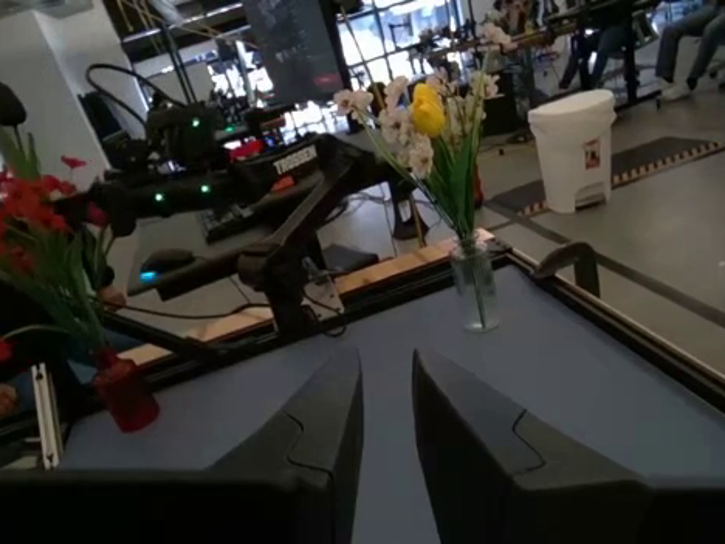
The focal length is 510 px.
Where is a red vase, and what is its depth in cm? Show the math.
Position in the image: (127, 392)
Opposite edges: (100, 353), (146, 427)
Size in pixels = √((146 − 100)² + (427 − 353)²) = 87 px
Actual size ≈ 12.2 cm
Depth = focal length × actual size ÷ size in pixels = 510 × 12.2 ÷ 87 = 71.5 cm
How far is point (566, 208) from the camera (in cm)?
306.6
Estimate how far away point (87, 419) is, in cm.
76.7
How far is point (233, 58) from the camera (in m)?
4.319
